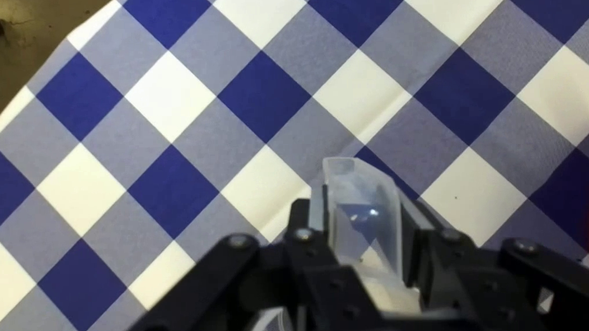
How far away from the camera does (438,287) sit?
0.120 m

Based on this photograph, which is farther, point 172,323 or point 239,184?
point 239,184

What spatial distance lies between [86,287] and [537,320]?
0.250 metres

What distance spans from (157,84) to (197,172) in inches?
2.44

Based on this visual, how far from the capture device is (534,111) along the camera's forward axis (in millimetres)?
254

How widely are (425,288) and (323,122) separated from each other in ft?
0.466

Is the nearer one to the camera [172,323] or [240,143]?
[172,323]

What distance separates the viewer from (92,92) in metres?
0.268

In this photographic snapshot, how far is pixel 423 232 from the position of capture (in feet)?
0.447

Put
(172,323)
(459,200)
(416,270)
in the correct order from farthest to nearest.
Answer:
(459,200), (416,270), (172,323)

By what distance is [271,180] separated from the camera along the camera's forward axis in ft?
0.849

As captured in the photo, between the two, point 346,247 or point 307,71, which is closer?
point 346,247

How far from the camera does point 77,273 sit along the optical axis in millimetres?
260

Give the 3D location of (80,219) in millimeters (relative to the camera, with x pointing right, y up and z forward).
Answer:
(-135, -34, 263)

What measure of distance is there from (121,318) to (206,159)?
11.1cm

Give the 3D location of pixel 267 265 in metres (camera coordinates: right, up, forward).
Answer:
(-0.008, -0.028, 0.120)

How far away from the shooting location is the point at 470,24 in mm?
260

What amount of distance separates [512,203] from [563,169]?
0.112ft

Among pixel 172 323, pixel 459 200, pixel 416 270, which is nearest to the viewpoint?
pixel 172 323

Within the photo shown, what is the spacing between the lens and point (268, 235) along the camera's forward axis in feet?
0.842

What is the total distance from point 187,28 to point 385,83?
12.8 centimetres

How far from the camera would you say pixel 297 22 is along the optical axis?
26.5 centimetres

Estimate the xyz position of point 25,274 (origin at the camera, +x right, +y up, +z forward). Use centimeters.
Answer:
(-17.0, -6.9, 26.2)
